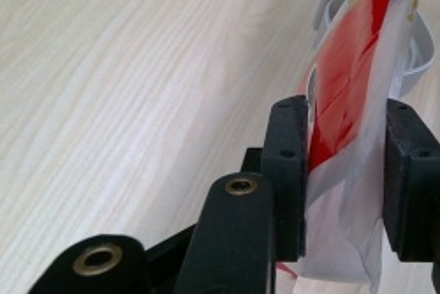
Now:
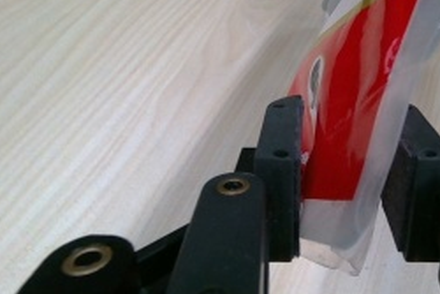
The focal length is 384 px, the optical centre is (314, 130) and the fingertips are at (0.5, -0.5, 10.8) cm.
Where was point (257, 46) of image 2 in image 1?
[253, 70]
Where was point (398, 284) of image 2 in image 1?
[391, 283]
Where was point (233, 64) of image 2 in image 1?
[230, 91]
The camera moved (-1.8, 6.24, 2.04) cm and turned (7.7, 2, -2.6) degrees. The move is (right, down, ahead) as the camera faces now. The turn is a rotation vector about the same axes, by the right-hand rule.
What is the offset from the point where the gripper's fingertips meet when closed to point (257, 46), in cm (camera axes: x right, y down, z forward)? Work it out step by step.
Same point in image 1: (253, 70)
Lens distortion: small
Without the rotation = (253, 70) rotated by (-7.7, -2, 2.6) degrees = (242, 119)
Disparity in y = 119 − 46 = 73 px
Pixels from centre = 119 − 130 = -11 px
Depth = (focal length × move down − pixels from centre × move ahead) / disparity = (384 × 6.24 − (-11) × 2.04) / 73 = (2396.16 − (-22.44)) / 73 = 2418.6 / 73 = 33.1 cm
Right of the camera = (x − centre x) × depth / focal length = (257 − 314) × 33.1 / 384 = -4.9 cm
Down from the camera = (y − centre y) × depth / focal length = (46 − 130) × 33.1 / 384 = -7.2 cm
From the fingertips = (right, down, depth) − fingertips = (-4.9, -7.2, 33.1) − (0.5, -0.5, 10.8) = (-5.4, -6.7, 22.3) cm
Is that point where the fingertips would close? no
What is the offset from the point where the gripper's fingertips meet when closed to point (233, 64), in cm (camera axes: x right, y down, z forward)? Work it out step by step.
Same point in image 1: (230, 91)
Lens distortion: small
Without the rotation = (230, 91) rotated by (-7.7, -2, 2.6) degrees = (217, 139)
Disparity in y = 139 − 64 = 75 px
Pixels from centre = 139 − 130 = 9 px
Depth = (focal length × move down − pixels from centre × move ahead) / disparity = (384 × 6.24 − 9 × 2.04) / 75 = (2396.16 − 18.36) / 75 = 2377.8 / 75 = 31.7 cm
Right of the camera = (x − centre x) × depth / focal length = (233 − 314) × 31.7 / 384 = -6.7 cm
Down from the camera = (y − centre y) × depth / focal length = (64 − 130) × 31.7 / 384 = -5.4 cm
From the fingertips = (right, down, depth) − fingertips = (-6.7, -5.4, 31.7) − (0.5, -0.5, 10.8) = (-7.2, -4.9, 20.9) cm
Is that point where the fingertips would close? no
